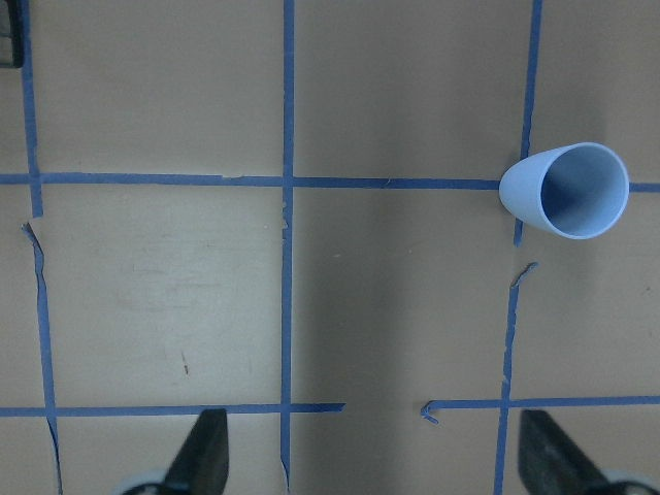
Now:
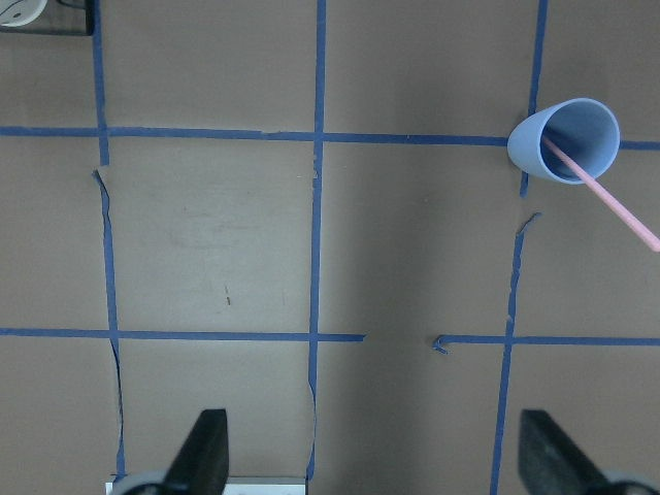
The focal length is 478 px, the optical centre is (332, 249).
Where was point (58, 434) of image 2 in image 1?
out of view
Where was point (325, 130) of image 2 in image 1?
[295, 174]
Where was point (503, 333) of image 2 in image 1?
[499, 396]
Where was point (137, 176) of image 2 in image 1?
[76, 229]
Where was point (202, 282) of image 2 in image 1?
[155, 348]
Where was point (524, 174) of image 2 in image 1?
[518, 221]
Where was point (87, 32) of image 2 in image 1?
[14, 64]
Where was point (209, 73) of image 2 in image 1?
[160, 111]
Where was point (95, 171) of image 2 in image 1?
[26, 224]
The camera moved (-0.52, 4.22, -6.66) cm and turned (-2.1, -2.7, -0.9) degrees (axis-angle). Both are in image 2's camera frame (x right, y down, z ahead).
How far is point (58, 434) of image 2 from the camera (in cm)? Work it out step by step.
Match in image 1: out of view, so can't triangulate
Estimated depth ≈ 59.5 cm
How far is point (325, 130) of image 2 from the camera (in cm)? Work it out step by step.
Match in image 1: (295, 174)
Lens distortion: small
Corrected for the turn = (295, 174) rotated by (2.1, 2.7, 0.9) degrees = (319, 156)
Shift in y = 156 - 130 = 26 px
Pixels from centre = 156 - 249 = -93 px
Depth = (focal length · move down - pixels from centre · move ahead) / shift = (478 · 4.22 - (-93) · (-6.66)) / 26 = (2017.16 - 619.38) / 26 = 1397.78 / 26 = 53.8 cm
